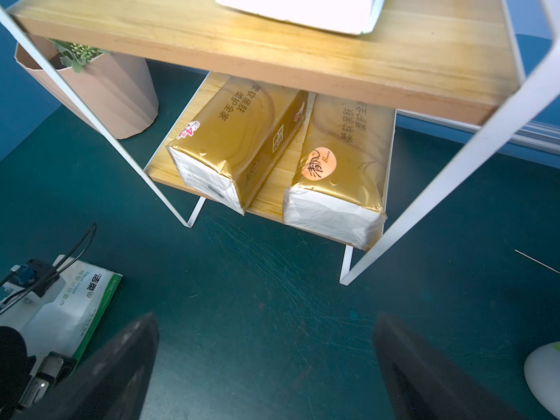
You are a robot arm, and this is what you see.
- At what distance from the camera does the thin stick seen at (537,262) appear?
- 0.424 meters
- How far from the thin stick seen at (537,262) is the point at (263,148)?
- 0.497 meters
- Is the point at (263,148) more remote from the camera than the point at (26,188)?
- No
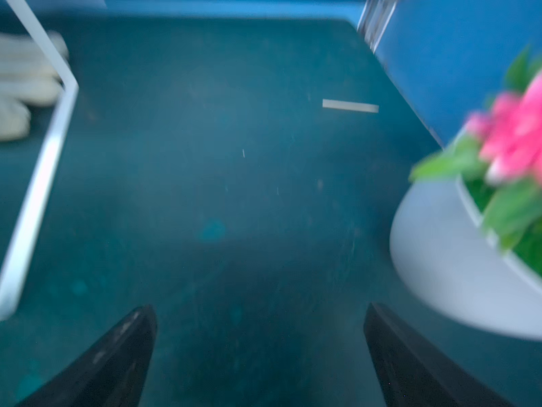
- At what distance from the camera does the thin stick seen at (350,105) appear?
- 0.261 meters
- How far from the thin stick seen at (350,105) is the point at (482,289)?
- 0.202 meters
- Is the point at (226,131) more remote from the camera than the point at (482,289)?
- Yes
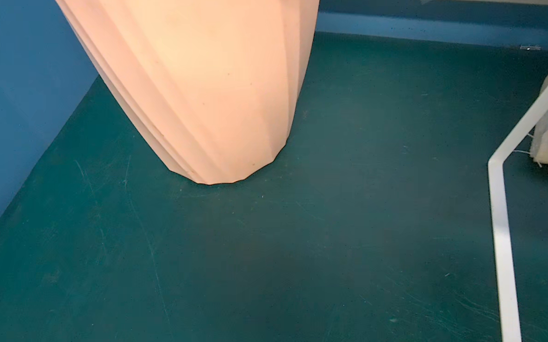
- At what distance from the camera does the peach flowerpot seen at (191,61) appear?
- 0.180 meters
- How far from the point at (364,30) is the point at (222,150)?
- 0.266 meters
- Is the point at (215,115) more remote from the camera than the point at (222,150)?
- No
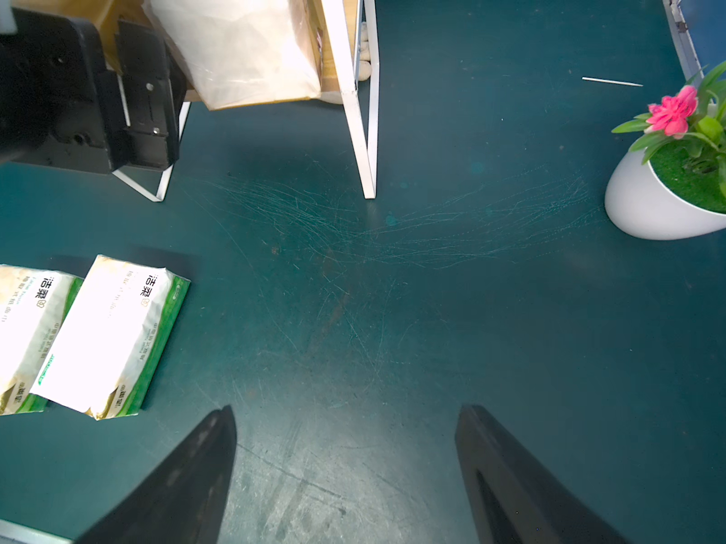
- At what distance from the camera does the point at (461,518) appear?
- 0.273 meters
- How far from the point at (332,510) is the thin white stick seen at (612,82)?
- 0.544 meters
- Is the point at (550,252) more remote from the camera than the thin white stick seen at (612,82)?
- No
